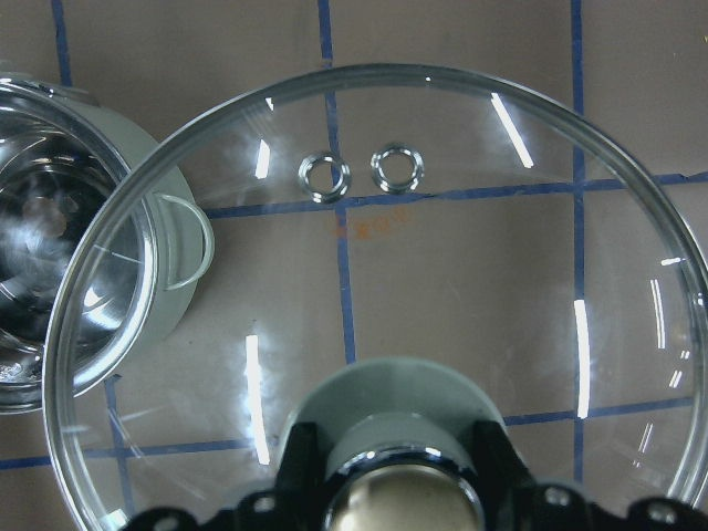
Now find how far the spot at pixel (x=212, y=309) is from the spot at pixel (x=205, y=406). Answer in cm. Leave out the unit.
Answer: 10.0
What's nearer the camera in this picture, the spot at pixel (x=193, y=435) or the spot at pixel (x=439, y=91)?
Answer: spot at pixel (x=439, y=91)
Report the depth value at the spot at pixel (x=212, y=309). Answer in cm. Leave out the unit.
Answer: 50.2
